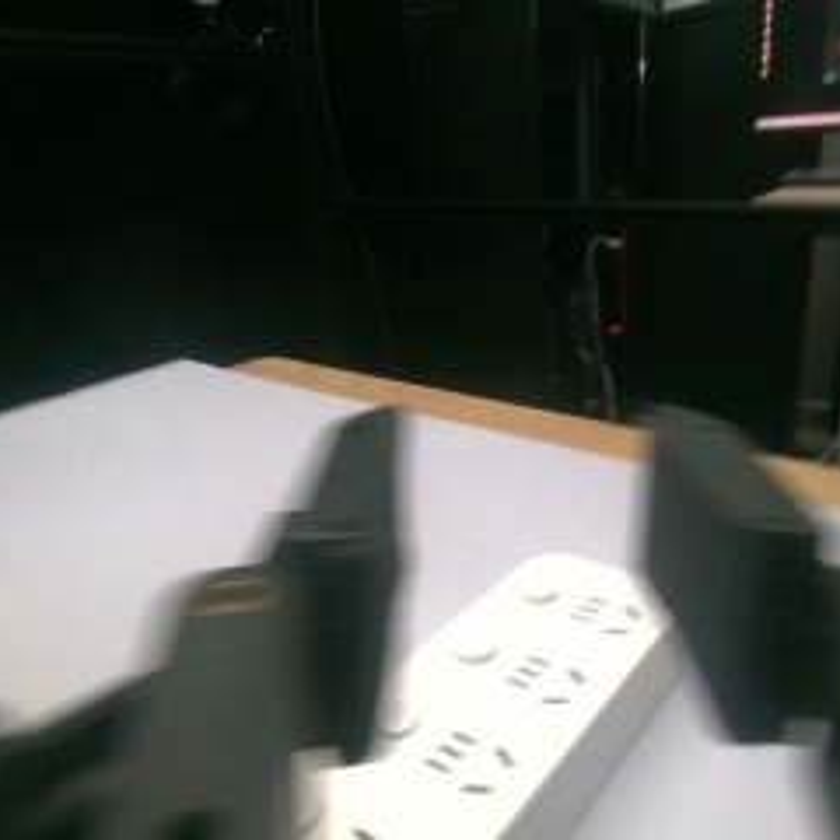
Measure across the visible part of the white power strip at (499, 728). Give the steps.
Actual span ≈ 7.4 cm
Edges: (411, 663), (593, 799)
Span in the image = √((593 - 411)² + (799 - 663)²) = 227 px
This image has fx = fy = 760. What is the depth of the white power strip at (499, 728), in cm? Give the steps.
Depth = focal length · actual span / span in the image = 760 · 7.4 / 227 = 24.8 cm
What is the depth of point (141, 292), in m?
1.30
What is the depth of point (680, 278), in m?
2.24
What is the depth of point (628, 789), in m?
0.25
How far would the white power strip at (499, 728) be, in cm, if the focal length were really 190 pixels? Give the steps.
Depth = focal length · actual span / span in the image = 190 · 7.4 / 227 = 6.2 cm
